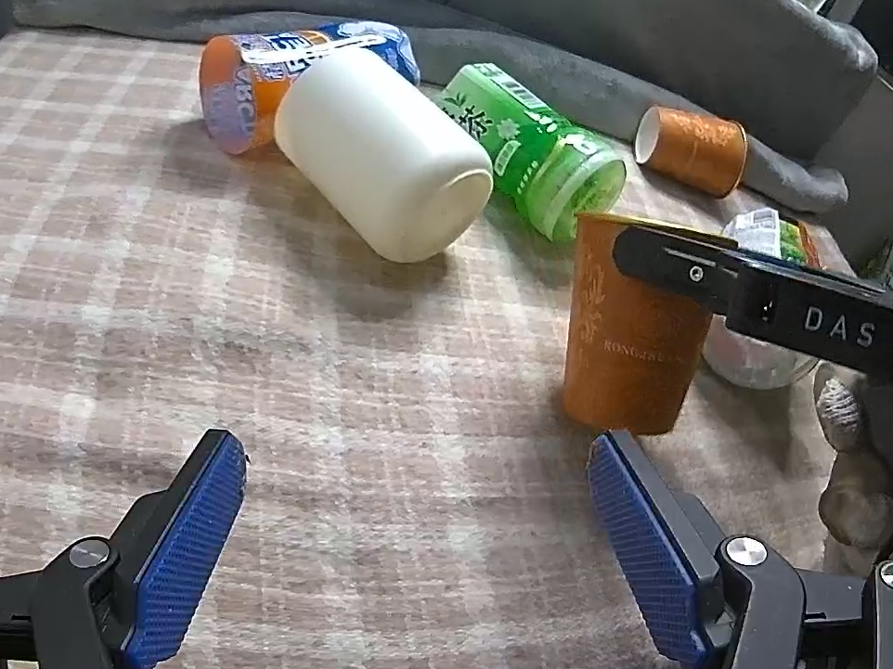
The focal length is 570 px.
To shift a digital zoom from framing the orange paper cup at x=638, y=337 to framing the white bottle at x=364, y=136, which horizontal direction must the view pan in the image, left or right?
left

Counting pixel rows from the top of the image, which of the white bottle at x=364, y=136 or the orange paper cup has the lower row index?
the white bottle

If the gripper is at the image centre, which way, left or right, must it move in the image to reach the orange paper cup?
right

